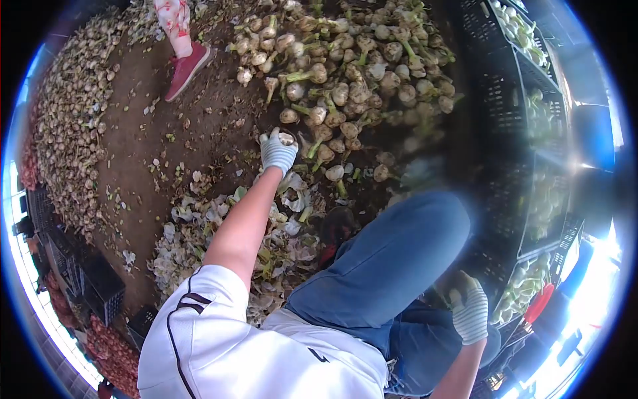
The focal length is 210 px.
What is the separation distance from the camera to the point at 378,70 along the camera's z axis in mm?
461

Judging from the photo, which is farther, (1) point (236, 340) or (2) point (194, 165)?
(2) point (194, 165)

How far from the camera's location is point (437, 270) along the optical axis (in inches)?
12.23

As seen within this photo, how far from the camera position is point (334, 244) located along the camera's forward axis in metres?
0.602

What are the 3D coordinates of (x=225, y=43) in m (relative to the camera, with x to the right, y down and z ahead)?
(-0.340, -0.572, 0.541)

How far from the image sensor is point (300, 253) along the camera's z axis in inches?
24.19

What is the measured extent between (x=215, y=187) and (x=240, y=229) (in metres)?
0.397

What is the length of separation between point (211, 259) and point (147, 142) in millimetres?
725

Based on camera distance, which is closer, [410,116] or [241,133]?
[410,116]

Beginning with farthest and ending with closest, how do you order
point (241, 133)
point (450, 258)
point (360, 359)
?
point (241, 133) > point (450, 258) > point (360, 359)

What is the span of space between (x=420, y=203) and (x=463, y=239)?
0.112 metres

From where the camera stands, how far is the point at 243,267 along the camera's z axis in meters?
0.296

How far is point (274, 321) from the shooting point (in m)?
0.377

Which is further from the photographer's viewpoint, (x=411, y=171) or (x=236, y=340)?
(x=411, y=171)

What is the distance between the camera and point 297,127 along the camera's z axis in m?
0.602

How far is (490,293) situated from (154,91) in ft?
4.773

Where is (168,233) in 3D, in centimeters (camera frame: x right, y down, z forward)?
(-58.6, 14.3, 64.2)

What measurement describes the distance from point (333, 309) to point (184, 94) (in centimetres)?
83.2

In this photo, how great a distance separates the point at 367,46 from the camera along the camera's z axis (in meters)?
0.443

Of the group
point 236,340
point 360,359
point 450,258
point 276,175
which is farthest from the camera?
point 276,175

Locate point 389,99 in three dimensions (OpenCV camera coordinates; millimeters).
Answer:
(226, -308, 560)

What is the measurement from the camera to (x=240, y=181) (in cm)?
64.9

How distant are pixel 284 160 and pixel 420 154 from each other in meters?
0.419
